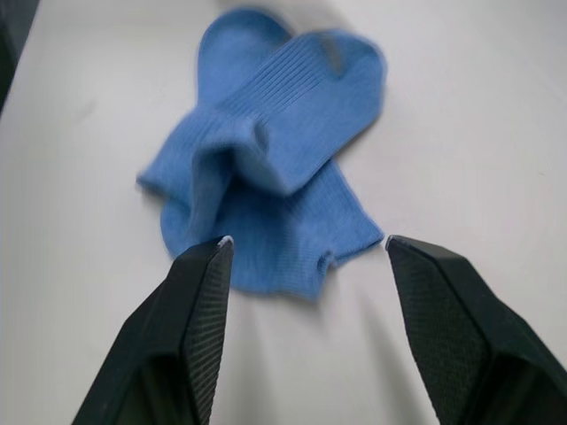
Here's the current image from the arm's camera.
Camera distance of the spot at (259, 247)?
about 156 millimeters
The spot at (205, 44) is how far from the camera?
about 243 millimeters
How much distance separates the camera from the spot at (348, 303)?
about 153 millimeters
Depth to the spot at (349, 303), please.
about 153 millimeters
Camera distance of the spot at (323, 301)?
about 153 millimeters
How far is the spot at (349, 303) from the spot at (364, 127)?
about 112 millimeters
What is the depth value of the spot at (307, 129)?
about 202 millimeters
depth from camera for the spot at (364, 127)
about 214 millimeters
